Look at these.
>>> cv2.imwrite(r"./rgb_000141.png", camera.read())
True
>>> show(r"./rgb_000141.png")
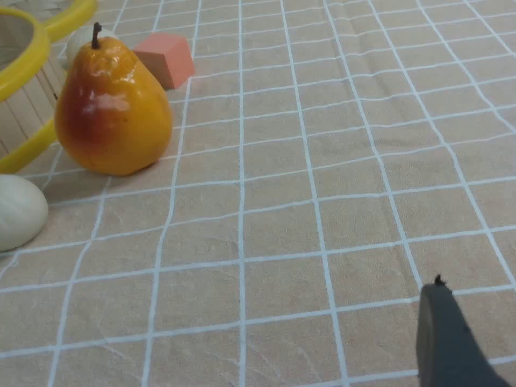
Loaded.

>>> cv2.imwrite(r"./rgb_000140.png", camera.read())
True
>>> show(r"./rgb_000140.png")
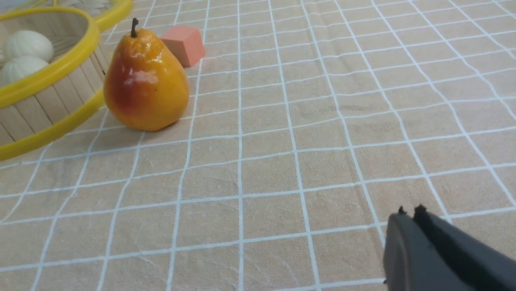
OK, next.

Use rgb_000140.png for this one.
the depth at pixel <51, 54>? Around 447 mm.
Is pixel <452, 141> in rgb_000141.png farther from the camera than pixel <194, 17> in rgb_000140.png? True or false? False.
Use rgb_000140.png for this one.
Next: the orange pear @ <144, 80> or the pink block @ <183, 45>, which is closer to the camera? The orange pear.
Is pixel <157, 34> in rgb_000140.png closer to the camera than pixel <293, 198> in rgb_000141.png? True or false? False.
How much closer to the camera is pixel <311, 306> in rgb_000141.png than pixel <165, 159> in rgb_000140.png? 78 mm.
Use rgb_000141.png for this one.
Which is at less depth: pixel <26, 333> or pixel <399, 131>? Pixel <26, 333>.
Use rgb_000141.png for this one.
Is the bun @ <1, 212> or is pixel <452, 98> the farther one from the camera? Pixel <452, 98>.
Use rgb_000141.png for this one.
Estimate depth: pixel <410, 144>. Around 348 mm.
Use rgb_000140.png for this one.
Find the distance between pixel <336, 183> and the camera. Around 294 mm.
